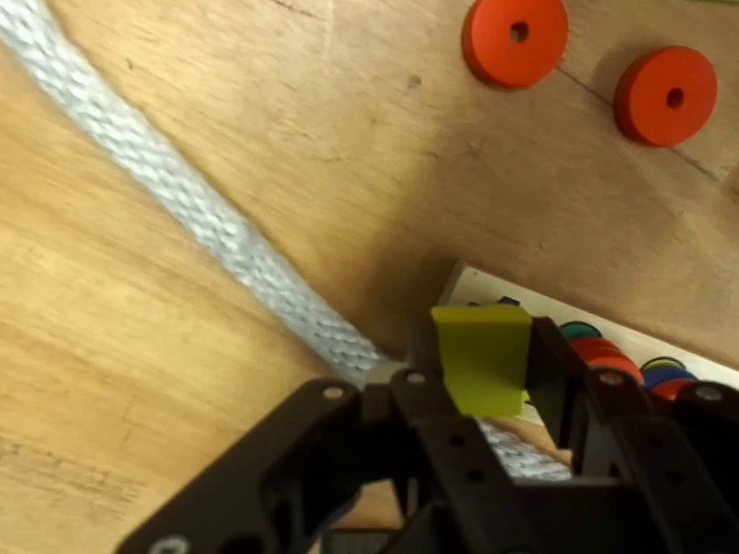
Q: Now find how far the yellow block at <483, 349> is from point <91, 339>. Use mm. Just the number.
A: 155
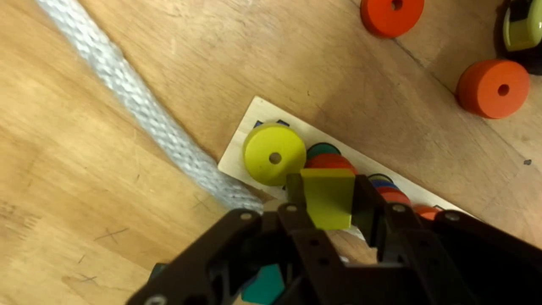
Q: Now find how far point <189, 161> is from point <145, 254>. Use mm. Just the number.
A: 83
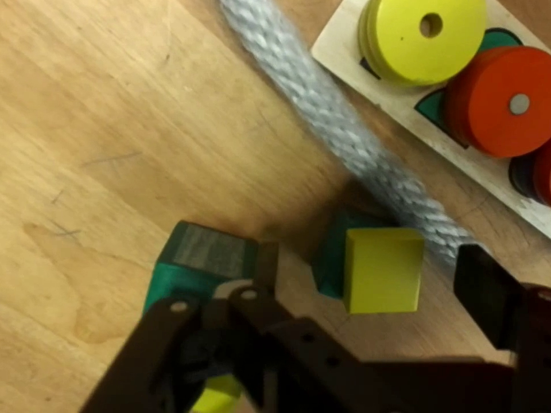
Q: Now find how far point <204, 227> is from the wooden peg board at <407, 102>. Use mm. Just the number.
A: 97
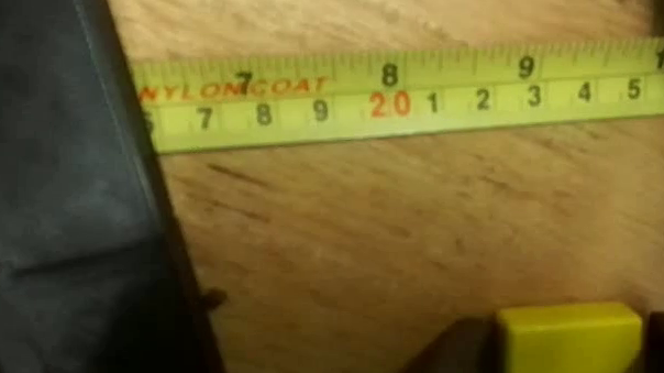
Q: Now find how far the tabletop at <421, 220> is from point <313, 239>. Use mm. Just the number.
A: 20
